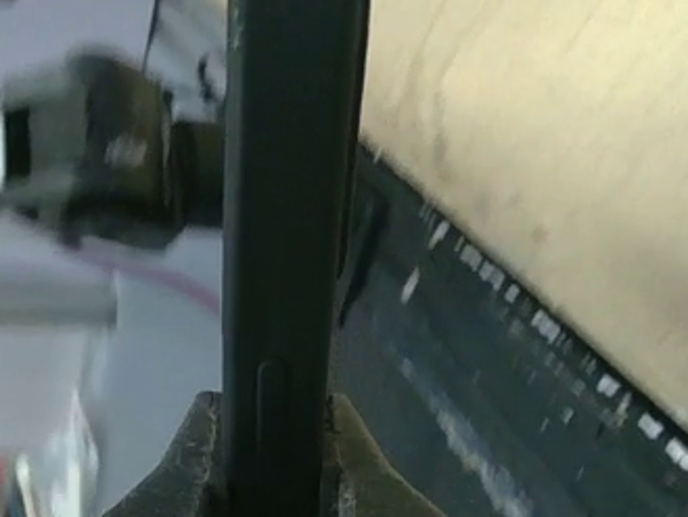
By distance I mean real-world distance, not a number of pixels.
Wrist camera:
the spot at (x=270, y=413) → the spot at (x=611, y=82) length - 245mm.
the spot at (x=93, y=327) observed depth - 810mm.
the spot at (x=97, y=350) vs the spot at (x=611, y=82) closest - The spot at (x=611, y=82).
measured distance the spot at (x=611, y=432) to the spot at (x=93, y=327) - 603mm.
